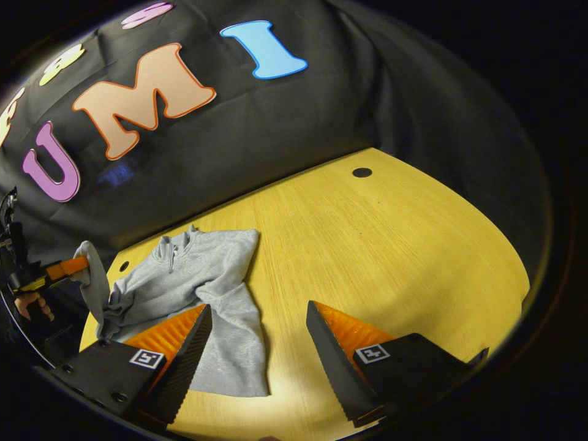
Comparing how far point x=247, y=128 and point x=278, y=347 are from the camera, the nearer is point x=278, y=347.
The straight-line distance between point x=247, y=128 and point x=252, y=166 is 135 mm.
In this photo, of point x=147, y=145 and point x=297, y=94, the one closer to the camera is point x=147, y=145.
